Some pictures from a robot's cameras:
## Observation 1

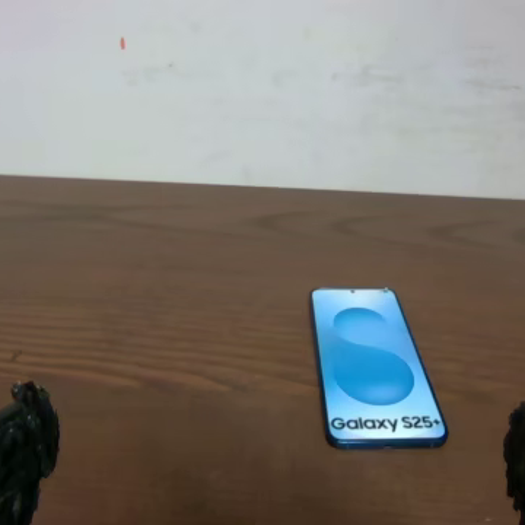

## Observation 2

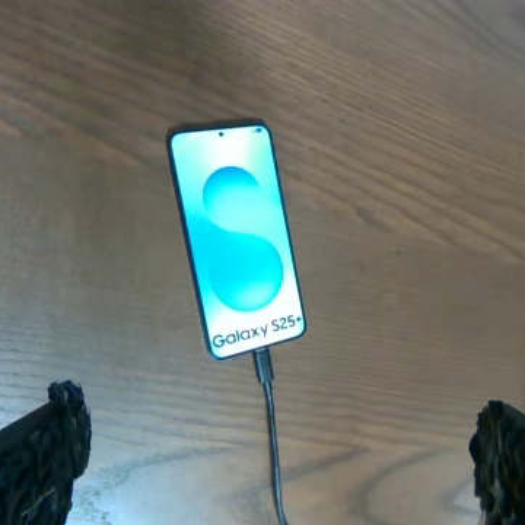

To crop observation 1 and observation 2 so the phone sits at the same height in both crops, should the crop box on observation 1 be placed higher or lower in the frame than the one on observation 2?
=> Lower.
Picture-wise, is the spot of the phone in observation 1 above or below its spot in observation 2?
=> Below.
